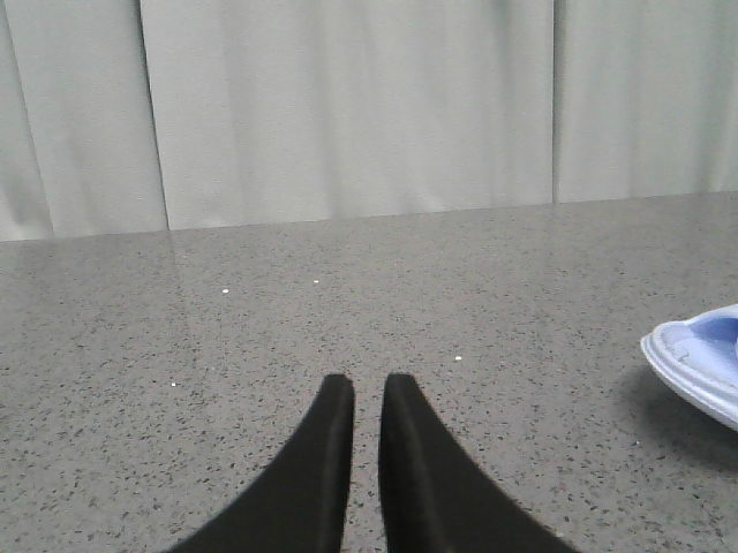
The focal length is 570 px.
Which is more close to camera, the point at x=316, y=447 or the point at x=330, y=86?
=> point at x=316, y=447
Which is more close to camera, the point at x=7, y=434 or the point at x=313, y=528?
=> point at x=313, y=528
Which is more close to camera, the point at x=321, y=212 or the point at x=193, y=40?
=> point at x=193, y=40
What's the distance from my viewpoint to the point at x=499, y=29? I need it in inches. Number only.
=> 23
